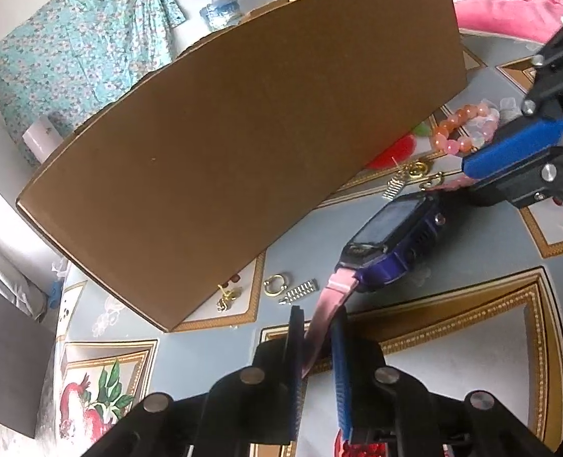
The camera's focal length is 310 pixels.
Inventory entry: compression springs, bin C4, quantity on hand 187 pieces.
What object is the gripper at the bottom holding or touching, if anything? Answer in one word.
Watch
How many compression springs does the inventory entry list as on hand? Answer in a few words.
187 pieces
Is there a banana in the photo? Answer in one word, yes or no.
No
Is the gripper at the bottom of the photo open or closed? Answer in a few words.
nearly closed, on a strap
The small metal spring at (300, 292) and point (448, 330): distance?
7.1 cm.
